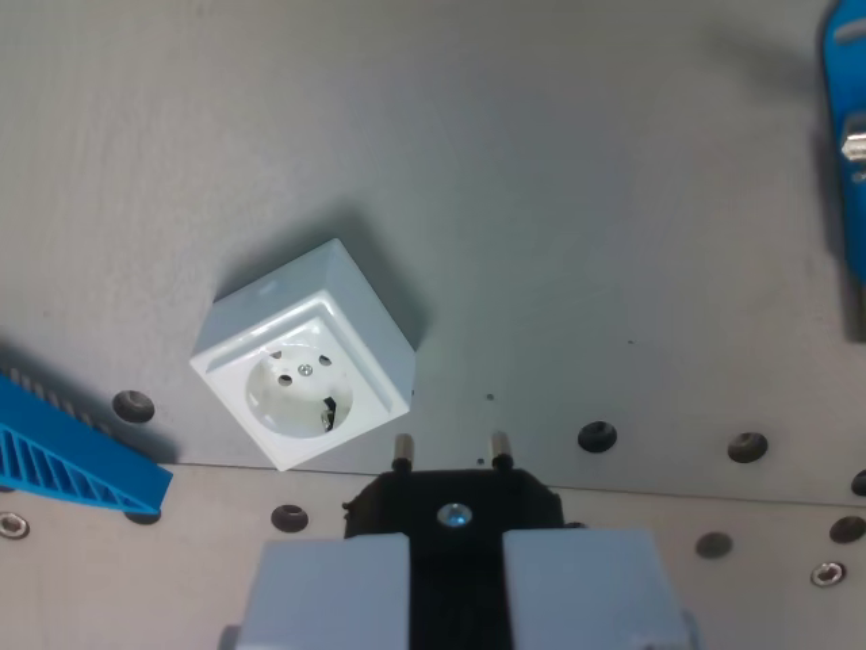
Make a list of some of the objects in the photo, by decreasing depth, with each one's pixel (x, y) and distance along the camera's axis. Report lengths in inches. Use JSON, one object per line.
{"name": "blue plastic part", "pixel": [43, 451], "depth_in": 13.5}
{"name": "white power socket", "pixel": [306, 358], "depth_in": 12.5}

